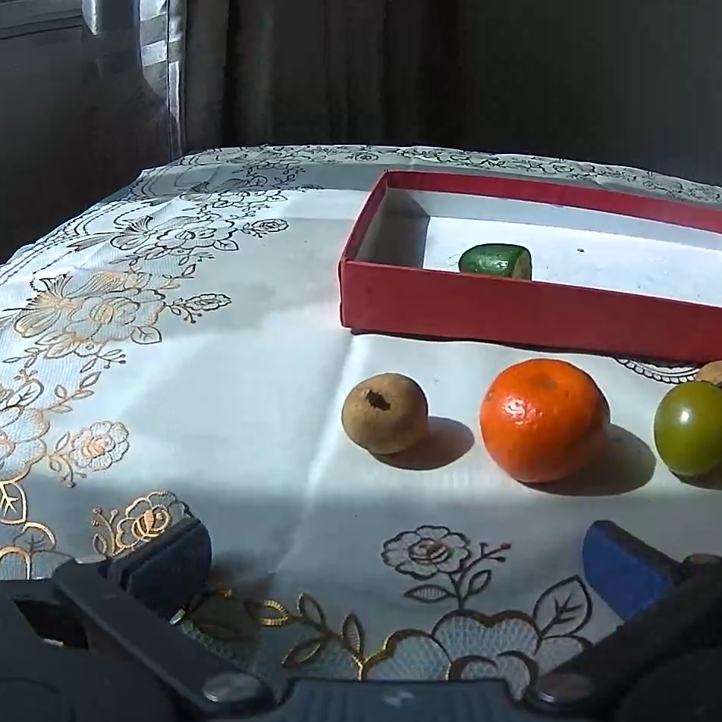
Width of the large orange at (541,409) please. ~42 millimetres
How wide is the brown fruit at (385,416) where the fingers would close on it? ~29 millimetres
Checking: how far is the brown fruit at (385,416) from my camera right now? ~184 millimetres
